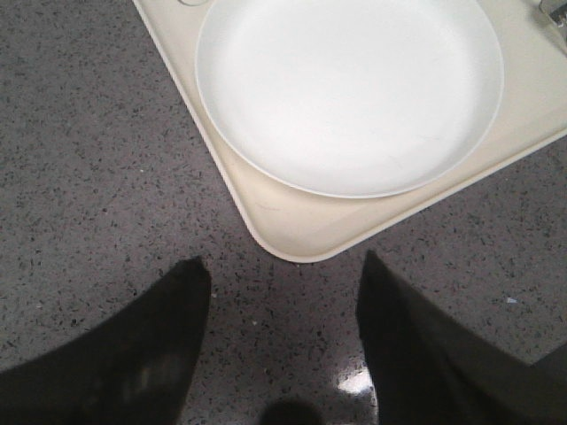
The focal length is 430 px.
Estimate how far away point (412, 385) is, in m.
0.086
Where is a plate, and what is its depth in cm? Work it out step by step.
Position in the image: (355, 97)
Edge pixels: (201, 99), (500, 99)
Span in the image = 500 − 201 = 299 px
Real span ≈ 17.6 cm
Distance = focal length × real span ÷ span in the image = 430 × 17.6 ÷ 299 = 25.3 cm
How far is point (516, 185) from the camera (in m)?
0.255
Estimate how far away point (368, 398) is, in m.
0.214
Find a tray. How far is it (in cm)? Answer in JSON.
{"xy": [299, 226], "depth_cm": 24.5}
